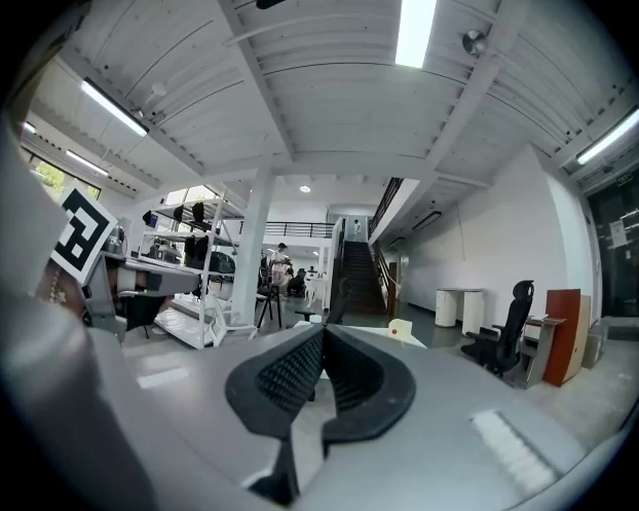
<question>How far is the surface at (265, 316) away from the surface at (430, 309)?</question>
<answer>About 3.93 m, straight-line.</answer>
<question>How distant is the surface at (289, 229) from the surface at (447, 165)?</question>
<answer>My estimate is 4.55 m.</answer>
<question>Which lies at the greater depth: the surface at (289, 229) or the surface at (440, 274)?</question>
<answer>I think the surface at (289, 229).</answer>
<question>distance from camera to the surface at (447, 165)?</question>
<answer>That's 1.66 m.</answer>
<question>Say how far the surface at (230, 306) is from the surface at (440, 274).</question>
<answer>My estimate is 4.26 m.</answer>
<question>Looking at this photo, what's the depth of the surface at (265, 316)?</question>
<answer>It's roughly 2.64 m from the lens.</answer>
